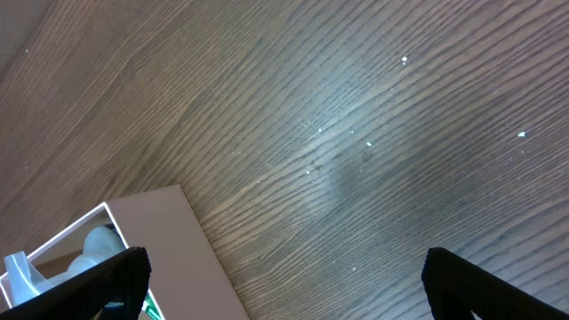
Taking depth into account, the surface at (453,295) and the surface at (367,276) are 24 cm apart.
Taking depth into account, the surface at (515,296) and the surface at (550,243) are 26 cm apart.
Taking depth into account, the surface at (556,208) and the surface at (285,154) are 24 cm apart.
The surface at (285,154) sits 31 cm from the camera.
In this photo, of the surface at (77,158) and the surface at (453,295), the more distant one is the surface at (77,158).
